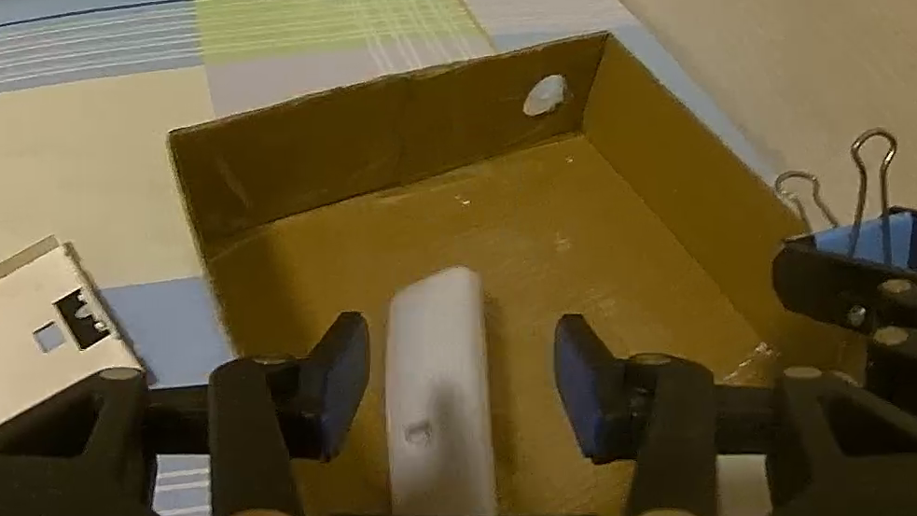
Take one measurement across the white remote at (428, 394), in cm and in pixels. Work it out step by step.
Physical size ≈ 3.6 cm
Endpoints: (385, 397), (489, 390)
Size in pixels = √((489 − 385)² + (397 − 390)²) = 104 px
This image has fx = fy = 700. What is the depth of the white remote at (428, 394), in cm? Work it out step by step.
Distance from the camera = focal length × physical size / size in pixels = 700 × 3.6 / 104 = 24.2 cm
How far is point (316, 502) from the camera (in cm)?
21.1
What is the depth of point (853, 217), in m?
0.333
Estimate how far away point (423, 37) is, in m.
0.415
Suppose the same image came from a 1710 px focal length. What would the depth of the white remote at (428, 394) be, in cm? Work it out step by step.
Distance from the camera = focal length × physical size / size in pixels = 1710 × 3.6 / 104 = 59.2 cm
